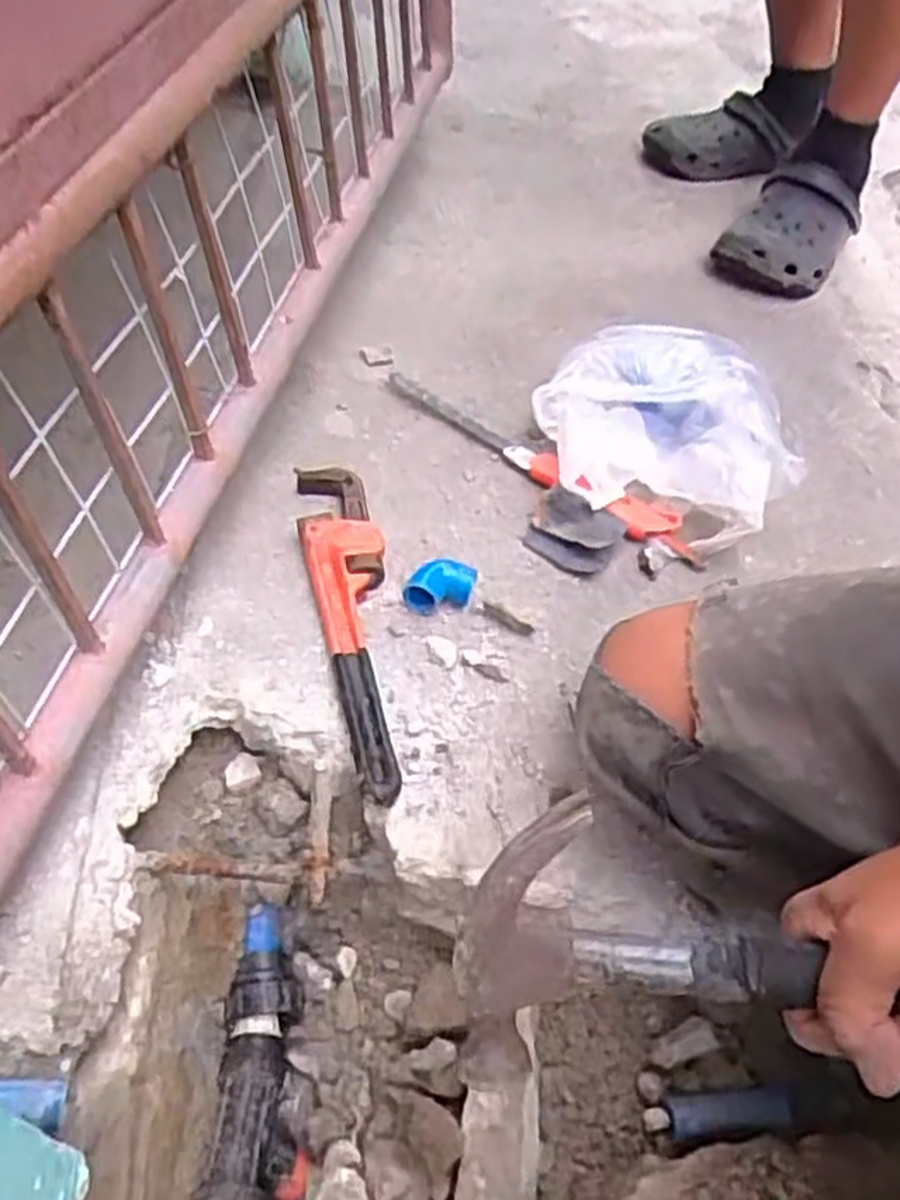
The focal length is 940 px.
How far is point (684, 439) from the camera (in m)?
0.72
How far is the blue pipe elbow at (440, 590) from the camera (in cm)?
65.4
